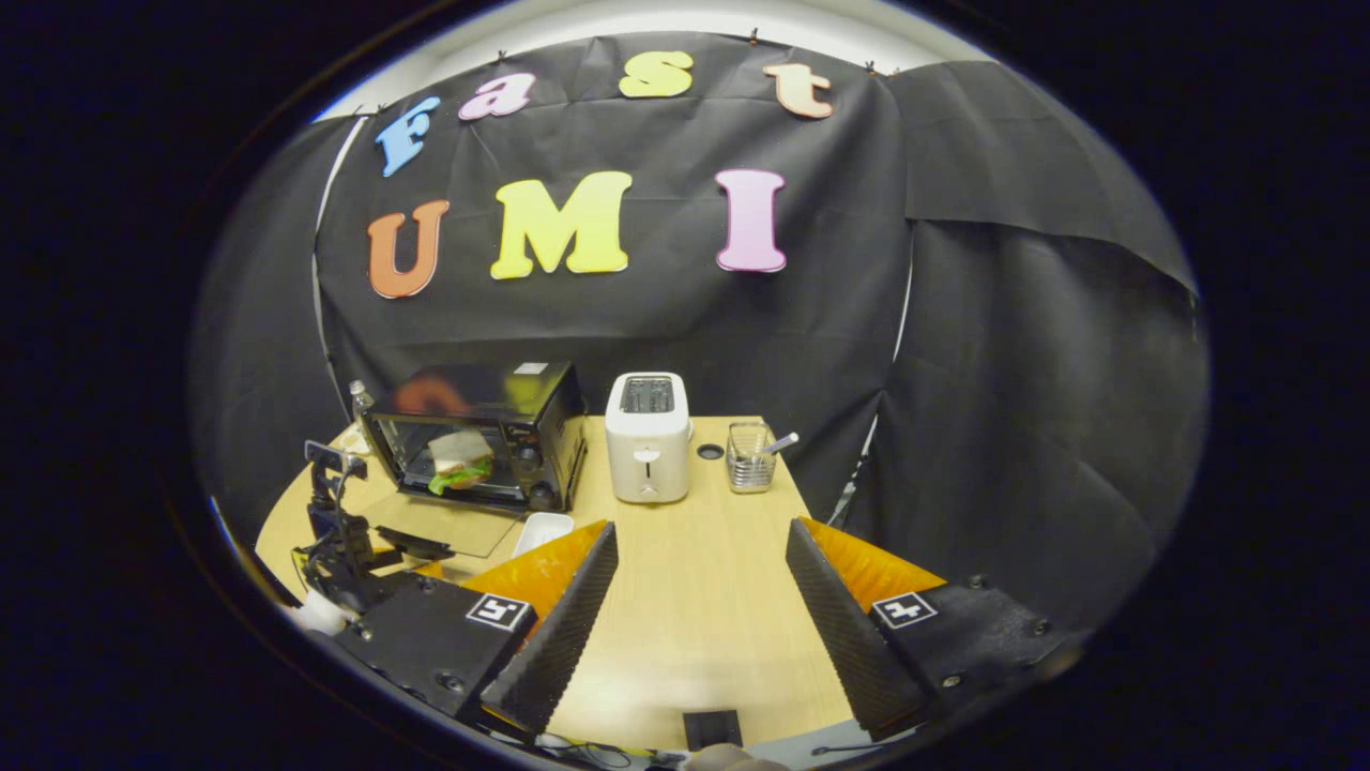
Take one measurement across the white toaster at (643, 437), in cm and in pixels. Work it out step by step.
True size ≈ 12.1 cm
Edges: (606, 437), (689, 437)
Size in the image = 689 − 606 = 83 px
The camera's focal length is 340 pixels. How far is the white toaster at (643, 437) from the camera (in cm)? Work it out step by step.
Depth = focal length × true size / size in the image = 340 × 12.1 / 83 = 49.6 cm
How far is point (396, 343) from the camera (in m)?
0.754
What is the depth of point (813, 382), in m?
0.905
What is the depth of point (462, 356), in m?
0.799
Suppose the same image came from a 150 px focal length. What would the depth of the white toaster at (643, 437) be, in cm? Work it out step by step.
Depth = focal length × true size / size in the image = 150 × 12.1 / 83 = 21.9 cm
